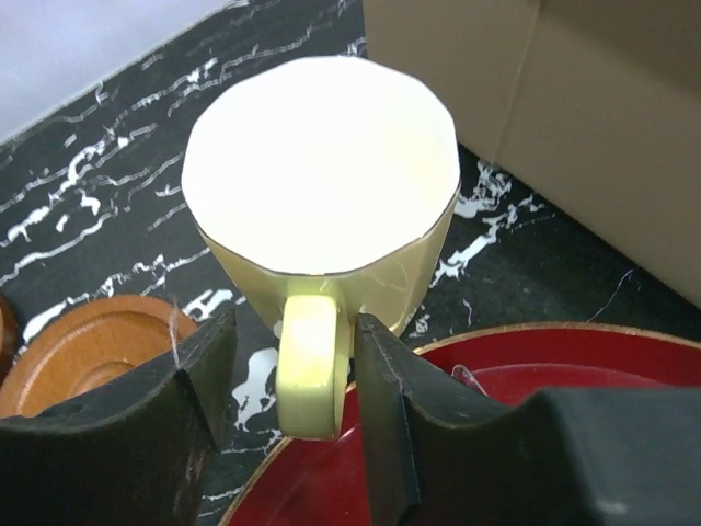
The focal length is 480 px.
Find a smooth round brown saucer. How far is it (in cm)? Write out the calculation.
Position in the image: (104, 339)
Edges: (0, 391), (170, 305)
Apparent size = √((170 − 0)² + (391 − 305)²) = 191 px
Physical size ≈ 9.0 cm
Depth = focal length × physical size ÷ apparent size = 480 × 9.0 ÷ 191 = 22.6 cm
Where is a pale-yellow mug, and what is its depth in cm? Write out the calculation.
Position in the image: (323, 170)
Edges: (235, 281), (458, 188)
Apparent size = √((458 − 235)² + (281 − 188)²) = 242 px
Physical size ≈ 7.1 cm
Depth = focal length × physical size ÷ apparent size = 480 × 7.1 ÷ 242 = 14.1 cm
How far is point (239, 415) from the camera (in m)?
0.219
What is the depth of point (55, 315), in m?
0.257
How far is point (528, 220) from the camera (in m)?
0.250
